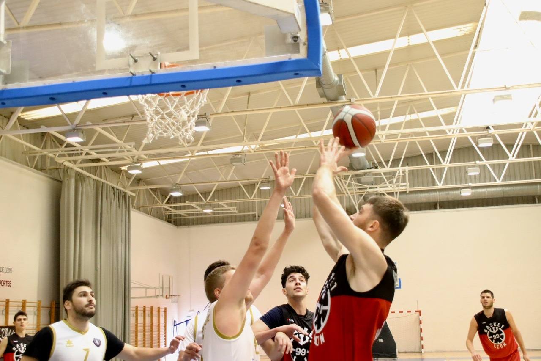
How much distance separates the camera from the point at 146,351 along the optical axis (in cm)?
512

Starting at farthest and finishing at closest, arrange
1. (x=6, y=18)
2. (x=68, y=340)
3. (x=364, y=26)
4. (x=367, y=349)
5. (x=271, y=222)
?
(x=364, y=26) > (x=68, y=340) > (x=6, y=18) > (x=271, y=222) > (x=367, y=349)

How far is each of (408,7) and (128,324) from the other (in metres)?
12.2

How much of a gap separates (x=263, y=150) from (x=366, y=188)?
756cm

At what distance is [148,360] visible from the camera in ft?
16.7

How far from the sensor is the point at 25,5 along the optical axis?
440 centimetres

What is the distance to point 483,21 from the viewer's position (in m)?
12.6

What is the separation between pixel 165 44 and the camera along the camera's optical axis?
13.5 feet

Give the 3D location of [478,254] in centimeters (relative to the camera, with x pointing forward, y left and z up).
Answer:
(2169, -786, -281)

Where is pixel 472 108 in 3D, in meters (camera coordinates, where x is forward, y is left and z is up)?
(17.73, -6.23, 2.22)

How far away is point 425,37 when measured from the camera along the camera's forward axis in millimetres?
12641

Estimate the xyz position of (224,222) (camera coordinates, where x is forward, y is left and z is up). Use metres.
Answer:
(24.67, 1.97, -1.82)

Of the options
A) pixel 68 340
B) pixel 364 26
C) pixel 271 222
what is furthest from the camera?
pixel 364 26

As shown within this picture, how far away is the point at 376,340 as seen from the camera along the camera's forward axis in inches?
373

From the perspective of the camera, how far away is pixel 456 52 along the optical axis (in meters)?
14.6

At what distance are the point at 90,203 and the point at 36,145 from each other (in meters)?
2.25

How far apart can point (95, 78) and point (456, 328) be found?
19917mm

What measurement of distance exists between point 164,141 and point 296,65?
13721 mm

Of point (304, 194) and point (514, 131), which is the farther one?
point (304, 194)

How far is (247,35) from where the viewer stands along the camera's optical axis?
3789mm

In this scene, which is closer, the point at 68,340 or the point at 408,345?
the point at 68,340

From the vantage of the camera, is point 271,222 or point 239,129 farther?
point 239,129

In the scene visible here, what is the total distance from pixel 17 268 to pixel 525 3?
1280 centimetres
